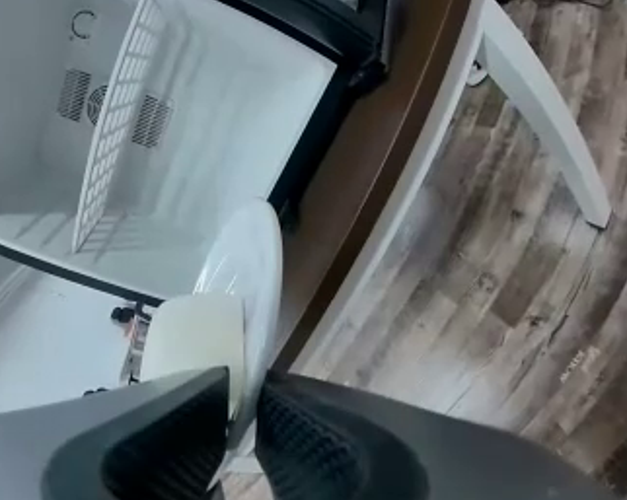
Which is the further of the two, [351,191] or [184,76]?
[184,76]

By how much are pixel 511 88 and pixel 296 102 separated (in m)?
0.314

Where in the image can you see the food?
[185, 349]

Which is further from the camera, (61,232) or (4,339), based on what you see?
(4,339)

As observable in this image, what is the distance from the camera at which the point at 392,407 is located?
3.27 inches

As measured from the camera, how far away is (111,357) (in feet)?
12.730

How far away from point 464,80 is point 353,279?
0.827ft

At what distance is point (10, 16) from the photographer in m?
0.177

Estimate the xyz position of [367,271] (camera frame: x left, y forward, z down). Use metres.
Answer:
(-0.060, 0.331, 0.024)

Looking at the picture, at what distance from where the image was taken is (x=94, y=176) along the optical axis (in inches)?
12.40

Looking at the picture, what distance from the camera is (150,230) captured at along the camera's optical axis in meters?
0.488

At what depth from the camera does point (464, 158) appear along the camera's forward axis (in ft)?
3.635

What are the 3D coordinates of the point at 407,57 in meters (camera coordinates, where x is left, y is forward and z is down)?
(-0.104, 0.268, -0.193)

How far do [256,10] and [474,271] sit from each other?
98.4cm

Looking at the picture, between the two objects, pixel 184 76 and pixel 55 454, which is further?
pixel 184 76

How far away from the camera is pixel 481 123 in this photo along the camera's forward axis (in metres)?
1.069

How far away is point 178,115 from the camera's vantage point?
17.49 inches

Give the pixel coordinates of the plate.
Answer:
[248,271]

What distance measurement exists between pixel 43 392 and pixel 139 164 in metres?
4.768
